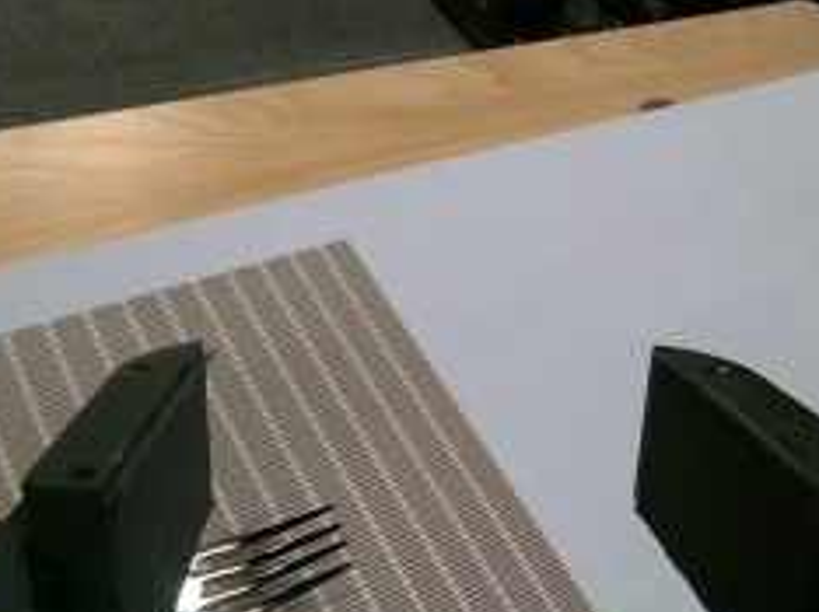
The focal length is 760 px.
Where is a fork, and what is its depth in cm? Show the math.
Pixel: (253, 571)
Edges: (241, 537), (265, 610)
Span in the image = sqrt((265 - 241)^2 + (610 - 537)^2) = 77 px
Physical span ≈ 2.1 cm
Distance = focal length * physical span / span in the image = 760 * 2.1 / 77 = 20.7 cm
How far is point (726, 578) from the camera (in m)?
0.083
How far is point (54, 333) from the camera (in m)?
0.241
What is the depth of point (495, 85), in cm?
40.9
